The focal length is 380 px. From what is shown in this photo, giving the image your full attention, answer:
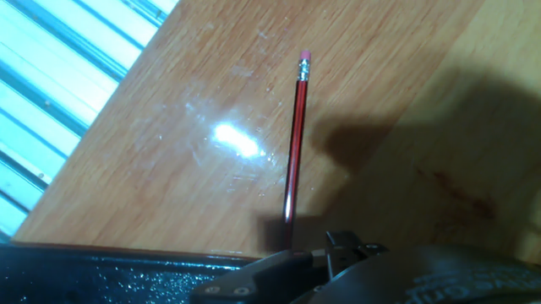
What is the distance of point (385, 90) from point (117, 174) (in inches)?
7.45

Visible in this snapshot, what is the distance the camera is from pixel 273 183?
0.26 metres

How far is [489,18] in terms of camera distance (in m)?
0.26

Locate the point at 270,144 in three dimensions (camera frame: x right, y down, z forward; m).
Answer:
(-0.003, -0.006, 0.258)

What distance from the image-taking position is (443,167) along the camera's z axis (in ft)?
0.85

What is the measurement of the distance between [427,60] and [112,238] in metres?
0.24

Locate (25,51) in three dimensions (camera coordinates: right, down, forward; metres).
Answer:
(-0.167, -0.069, 0.256)

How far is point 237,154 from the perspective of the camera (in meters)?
0.26

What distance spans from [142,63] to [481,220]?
0.25 meters

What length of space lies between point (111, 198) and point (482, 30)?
0.27 meters

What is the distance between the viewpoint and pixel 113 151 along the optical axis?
25.8cm

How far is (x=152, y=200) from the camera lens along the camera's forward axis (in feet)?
0.85

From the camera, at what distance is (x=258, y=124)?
10.12 inches

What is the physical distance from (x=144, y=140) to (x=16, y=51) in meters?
0.10

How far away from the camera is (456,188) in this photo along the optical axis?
0.26 metres

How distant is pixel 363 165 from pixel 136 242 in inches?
6.42

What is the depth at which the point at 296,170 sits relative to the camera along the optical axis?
25.4cm

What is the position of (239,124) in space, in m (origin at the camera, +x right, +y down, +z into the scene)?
(-0.024, -0.020, 0.257)
